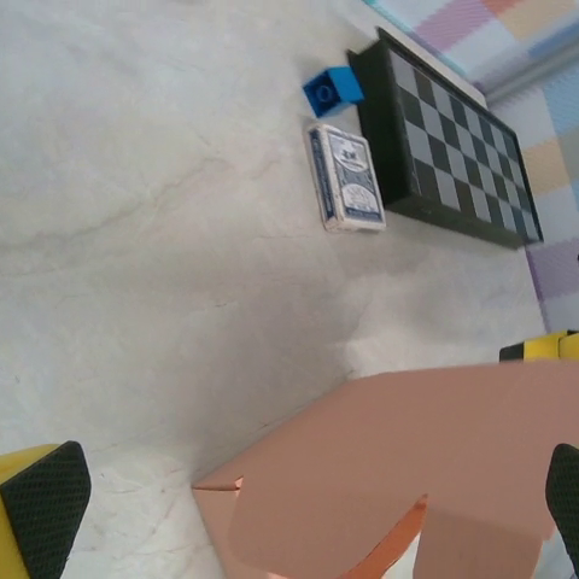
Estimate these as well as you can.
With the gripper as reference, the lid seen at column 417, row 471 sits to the right.
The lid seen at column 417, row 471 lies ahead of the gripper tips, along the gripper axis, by 6 centimeters.
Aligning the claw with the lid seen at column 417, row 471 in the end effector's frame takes 4 centimeters right and 7 centimeters down.
